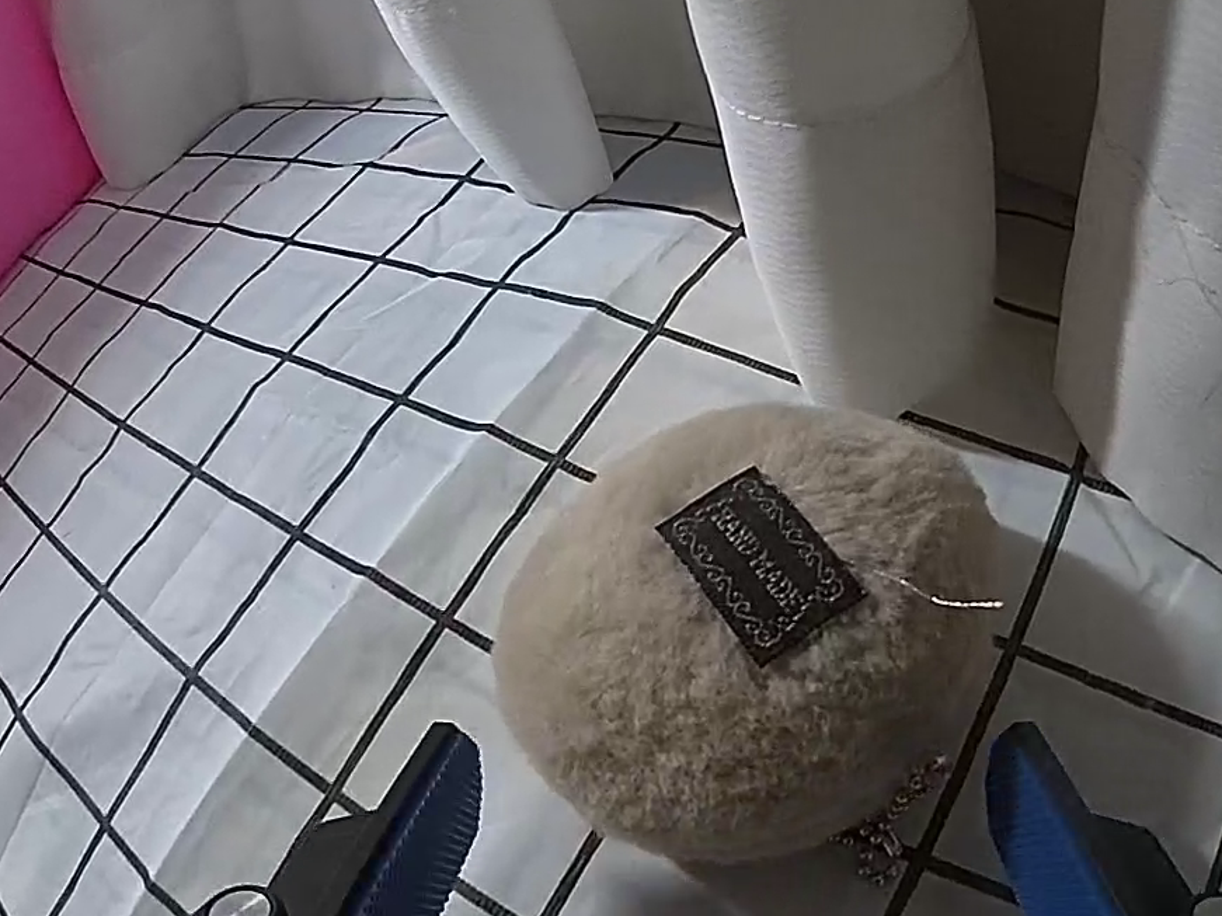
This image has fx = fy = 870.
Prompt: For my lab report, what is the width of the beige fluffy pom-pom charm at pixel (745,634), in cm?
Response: Somewhere near 6.8 centimeters.

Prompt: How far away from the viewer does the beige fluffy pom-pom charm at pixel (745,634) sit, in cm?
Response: 10.3 centimeters from the camera.

